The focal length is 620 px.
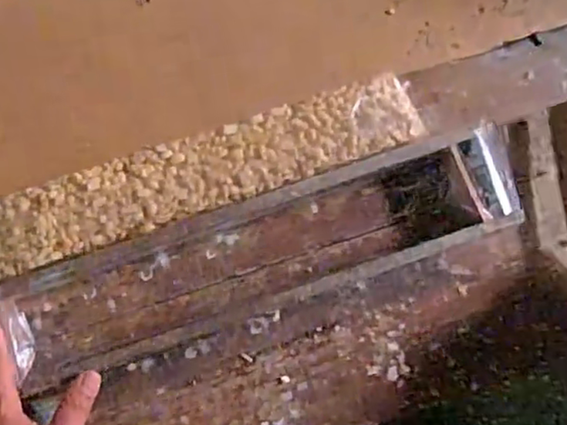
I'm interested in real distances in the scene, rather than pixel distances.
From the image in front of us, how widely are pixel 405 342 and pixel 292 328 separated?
9.1 centimetres

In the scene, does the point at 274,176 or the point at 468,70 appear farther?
the point at 468,70

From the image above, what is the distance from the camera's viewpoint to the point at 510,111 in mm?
567

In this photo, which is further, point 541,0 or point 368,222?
point 541,0

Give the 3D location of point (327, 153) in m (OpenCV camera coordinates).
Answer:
(0.032, -0.049, 0.503)

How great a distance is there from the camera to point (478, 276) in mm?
537

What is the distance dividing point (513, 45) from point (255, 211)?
0.28 m

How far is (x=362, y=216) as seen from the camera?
533 mm

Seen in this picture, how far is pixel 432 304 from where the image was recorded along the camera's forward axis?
53.4 centimetres

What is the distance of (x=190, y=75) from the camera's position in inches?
22.78

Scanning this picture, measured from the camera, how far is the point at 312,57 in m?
0.59

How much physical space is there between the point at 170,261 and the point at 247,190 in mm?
90

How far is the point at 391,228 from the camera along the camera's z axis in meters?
0.53

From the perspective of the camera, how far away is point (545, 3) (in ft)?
1.96

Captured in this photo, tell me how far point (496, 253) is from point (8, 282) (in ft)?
1.31

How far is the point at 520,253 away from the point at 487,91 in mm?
146

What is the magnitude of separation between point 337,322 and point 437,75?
239mm

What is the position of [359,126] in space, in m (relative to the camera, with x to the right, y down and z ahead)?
(0.058, -0.071, 0.508)

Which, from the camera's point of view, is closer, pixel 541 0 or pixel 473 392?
pixel 473 392

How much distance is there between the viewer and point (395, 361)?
0.52 m

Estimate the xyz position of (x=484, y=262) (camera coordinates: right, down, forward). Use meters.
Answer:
(0.159, 0.039, 0.538)
